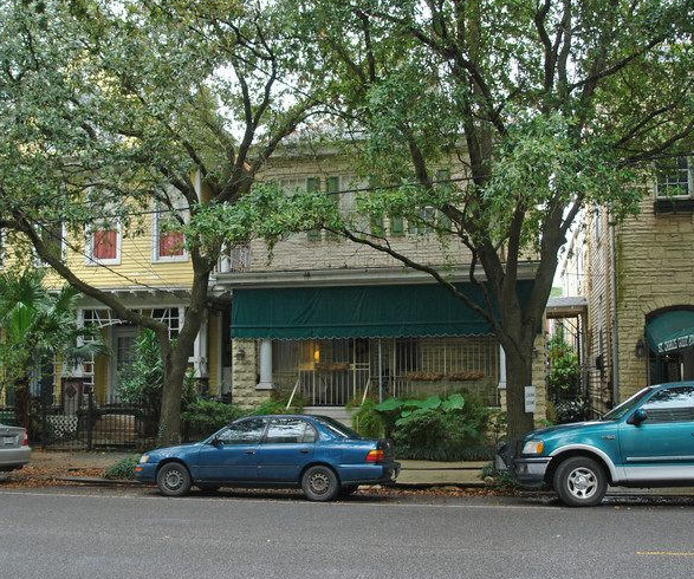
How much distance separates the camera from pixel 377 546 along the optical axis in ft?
26.4

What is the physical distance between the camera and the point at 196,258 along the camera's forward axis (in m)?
15.3

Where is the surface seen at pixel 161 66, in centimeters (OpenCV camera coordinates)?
(-334, -401, 1360)

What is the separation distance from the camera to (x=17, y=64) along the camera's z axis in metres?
13.3

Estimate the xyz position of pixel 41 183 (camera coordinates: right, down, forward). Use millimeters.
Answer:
(-5554, -1927, 13793)

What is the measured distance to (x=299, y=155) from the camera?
18483mm

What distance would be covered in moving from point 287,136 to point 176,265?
5500mm

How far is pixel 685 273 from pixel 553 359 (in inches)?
536

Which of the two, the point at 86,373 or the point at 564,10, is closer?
the point at 564,10

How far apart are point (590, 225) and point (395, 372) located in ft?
28.7

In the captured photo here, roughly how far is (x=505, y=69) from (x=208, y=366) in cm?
1191

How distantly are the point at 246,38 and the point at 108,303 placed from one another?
19.2 feet

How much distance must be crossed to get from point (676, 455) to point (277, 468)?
19.5 feet

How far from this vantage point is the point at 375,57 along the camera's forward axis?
46.2 feet

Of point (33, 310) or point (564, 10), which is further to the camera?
point (33, 310)

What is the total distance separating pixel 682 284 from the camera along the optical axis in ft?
55.5

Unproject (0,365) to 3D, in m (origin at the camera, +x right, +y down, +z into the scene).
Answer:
(-8.10, 1.78, 17.74)

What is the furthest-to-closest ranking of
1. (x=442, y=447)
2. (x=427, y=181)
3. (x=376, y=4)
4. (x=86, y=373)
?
(x=86, y=373)
(x=442, y=447)
(x=427, y=181)
(x=376, y=4)

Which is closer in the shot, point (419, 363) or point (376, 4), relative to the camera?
point (376, 4)

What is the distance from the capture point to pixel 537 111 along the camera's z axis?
13.0 m

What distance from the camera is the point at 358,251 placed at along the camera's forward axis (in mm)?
18575

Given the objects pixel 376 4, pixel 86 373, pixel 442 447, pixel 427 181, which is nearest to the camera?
pixel 376 4

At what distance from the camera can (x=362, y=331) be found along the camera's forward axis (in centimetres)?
1786
